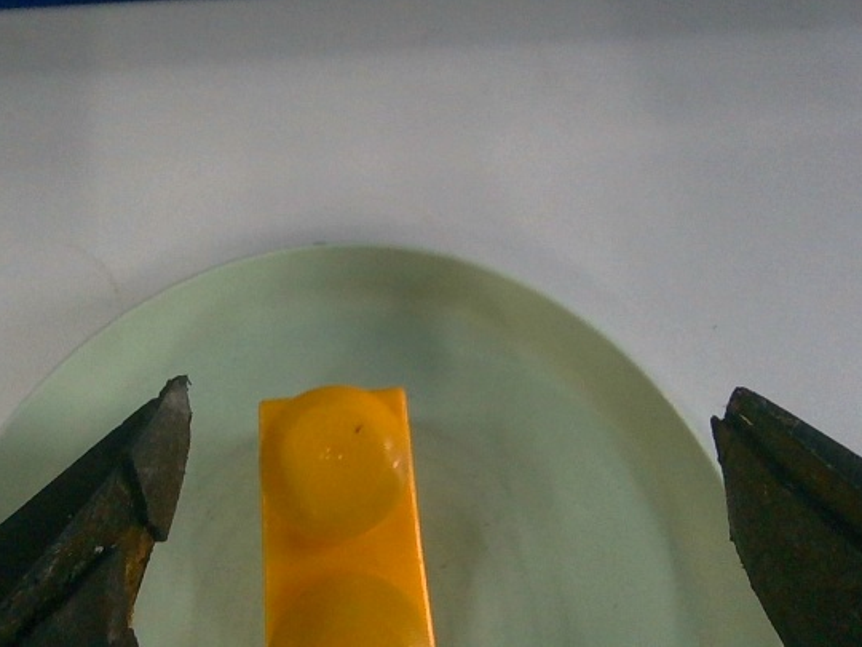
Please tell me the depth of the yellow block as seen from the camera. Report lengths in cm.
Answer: about 10.4 centimeters
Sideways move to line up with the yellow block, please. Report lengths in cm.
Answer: left: 1.7 centimeters
